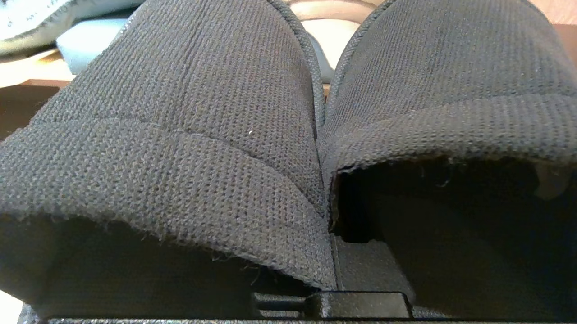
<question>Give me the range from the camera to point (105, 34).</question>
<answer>632 mm</answer>
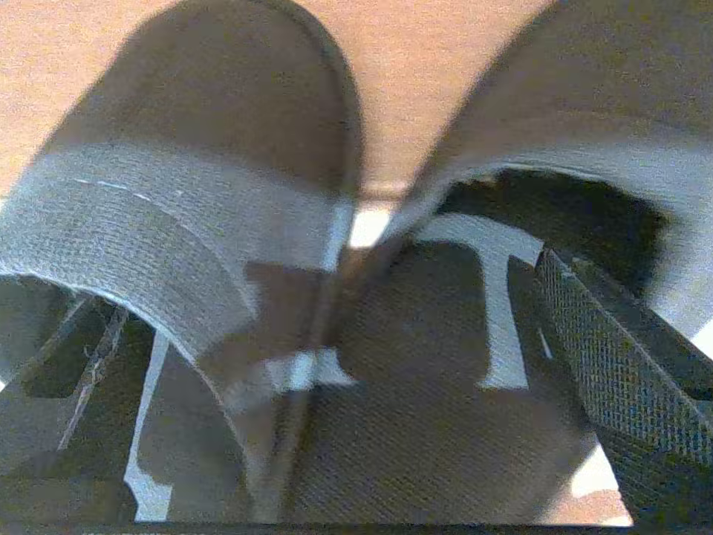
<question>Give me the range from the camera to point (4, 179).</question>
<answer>171 mm</answer>
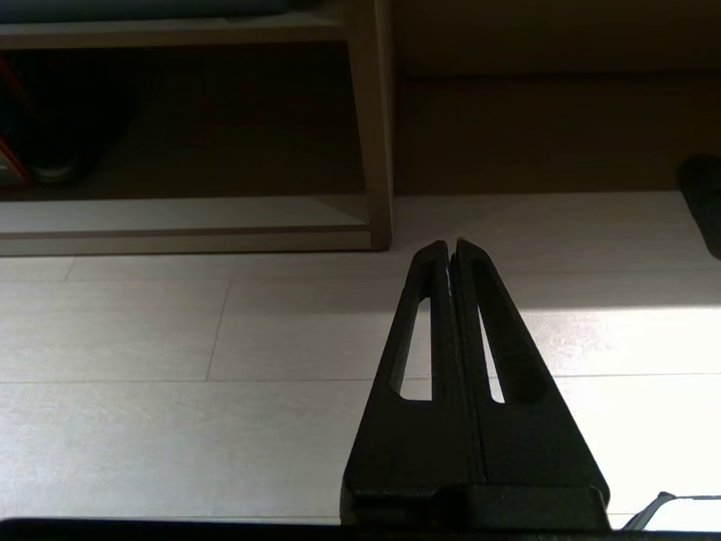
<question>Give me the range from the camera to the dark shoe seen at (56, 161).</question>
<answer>932 mm</answer>
